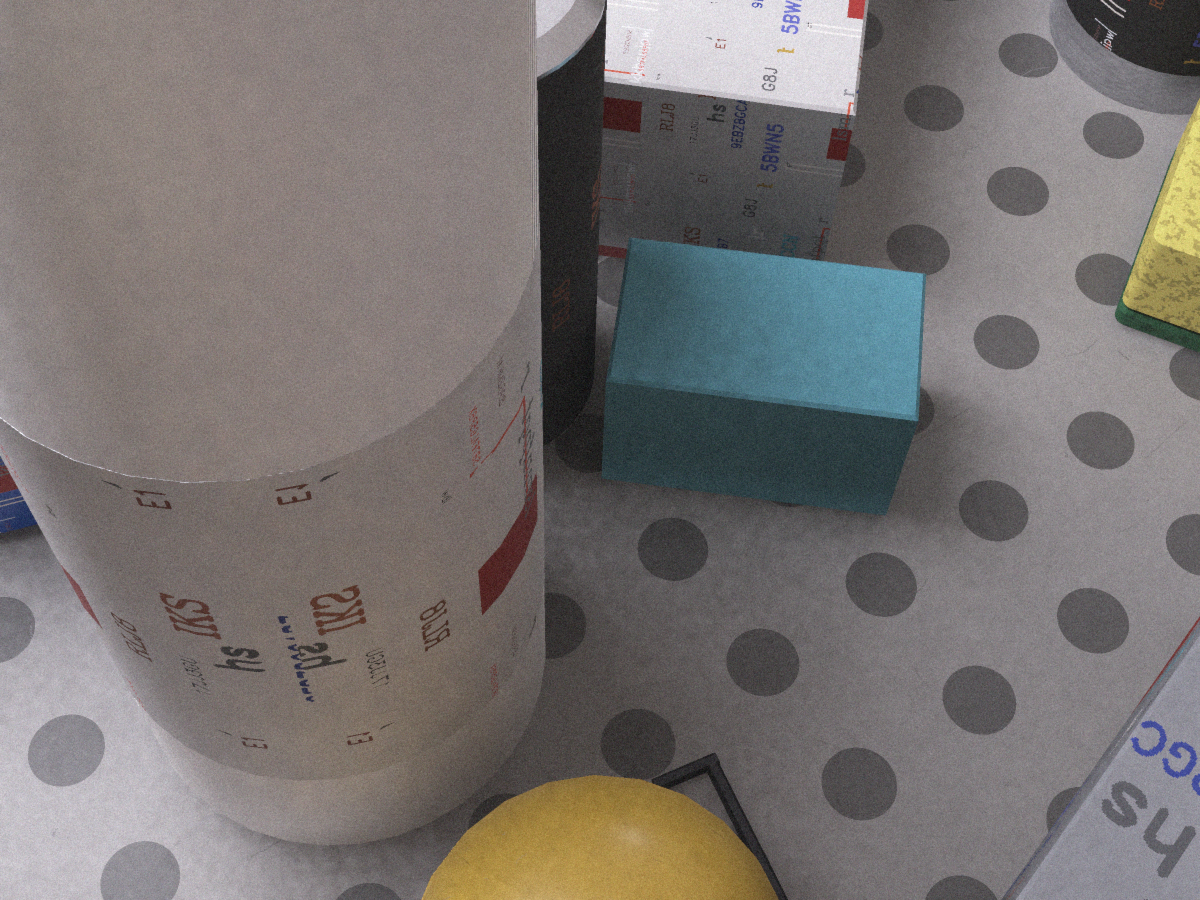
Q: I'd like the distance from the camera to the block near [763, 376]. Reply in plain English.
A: I'd estimate 371 mm.
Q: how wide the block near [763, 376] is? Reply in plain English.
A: 66 mm or so.
